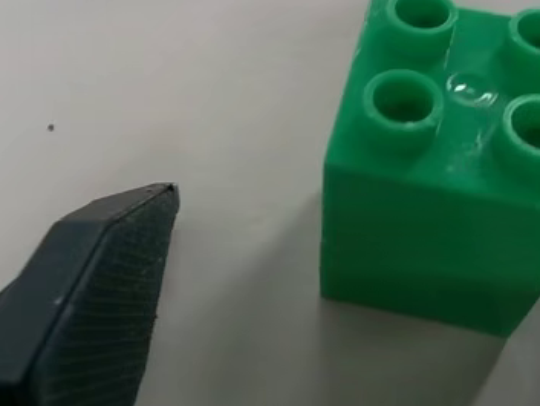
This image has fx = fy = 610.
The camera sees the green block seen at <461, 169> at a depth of 2.8 inches.
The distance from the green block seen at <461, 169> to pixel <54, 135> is 3.5 inches.
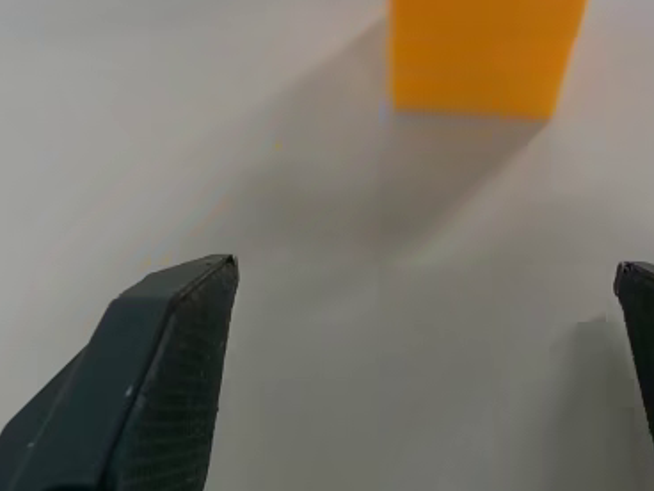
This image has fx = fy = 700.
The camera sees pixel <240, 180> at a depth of 5.1 inches.
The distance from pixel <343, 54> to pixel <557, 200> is 2.1 inches.
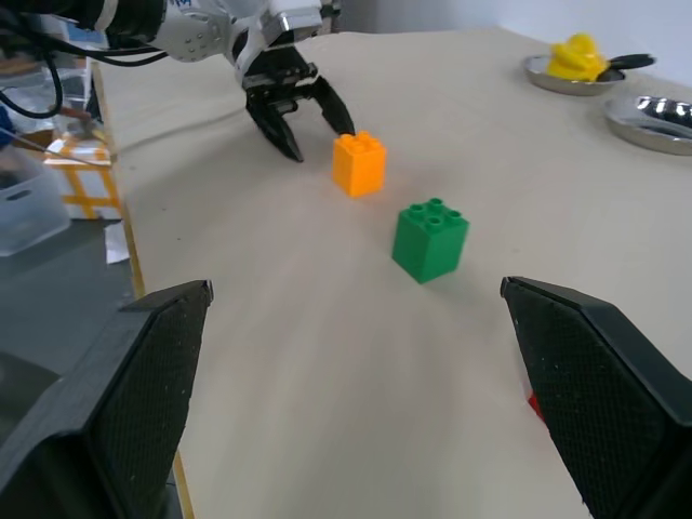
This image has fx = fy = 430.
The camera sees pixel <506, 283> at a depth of 4.0 inches.
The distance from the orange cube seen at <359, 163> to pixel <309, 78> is 5.2 inches.
